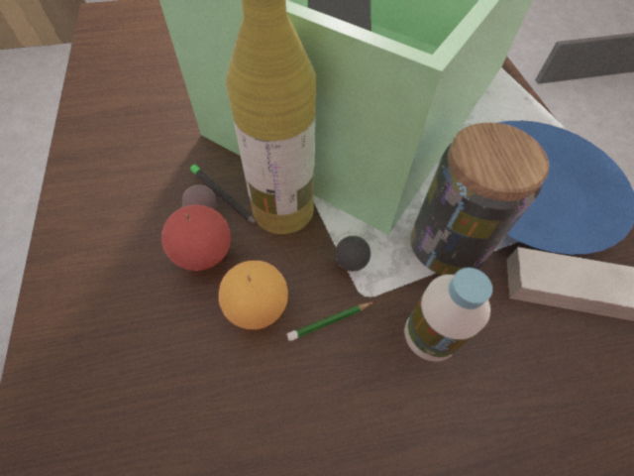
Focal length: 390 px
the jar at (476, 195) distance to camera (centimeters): 32.5
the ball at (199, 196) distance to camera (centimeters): 44.4
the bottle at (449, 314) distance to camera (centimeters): 31.4
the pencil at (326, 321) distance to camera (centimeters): 40.0
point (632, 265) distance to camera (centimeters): 45.1
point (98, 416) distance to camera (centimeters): 35.6
